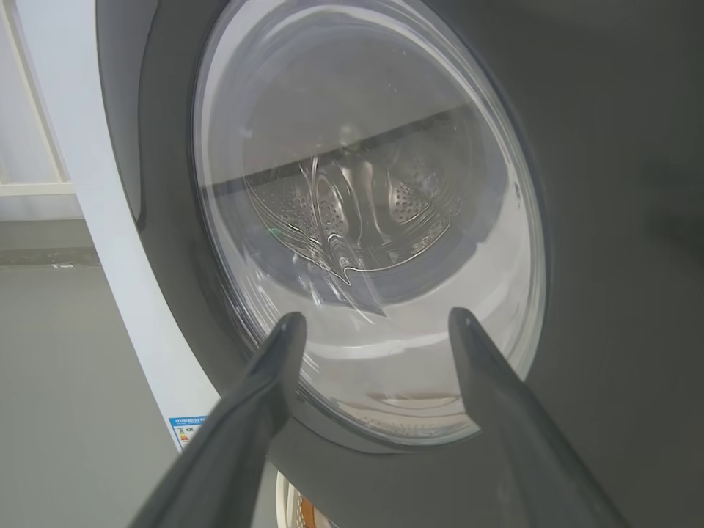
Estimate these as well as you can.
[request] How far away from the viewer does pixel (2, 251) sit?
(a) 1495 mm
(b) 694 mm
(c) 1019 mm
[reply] c
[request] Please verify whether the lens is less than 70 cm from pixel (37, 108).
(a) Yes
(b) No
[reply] b
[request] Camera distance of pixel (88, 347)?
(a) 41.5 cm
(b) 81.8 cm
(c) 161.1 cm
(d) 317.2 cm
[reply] b
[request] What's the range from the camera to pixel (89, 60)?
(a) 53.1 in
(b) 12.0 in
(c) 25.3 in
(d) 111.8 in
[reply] b
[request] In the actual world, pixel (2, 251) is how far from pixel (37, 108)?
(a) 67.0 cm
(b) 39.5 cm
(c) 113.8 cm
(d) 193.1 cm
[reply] b
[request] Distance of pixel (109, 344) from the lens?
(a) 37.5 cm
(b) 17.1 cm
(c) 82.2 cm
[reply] c
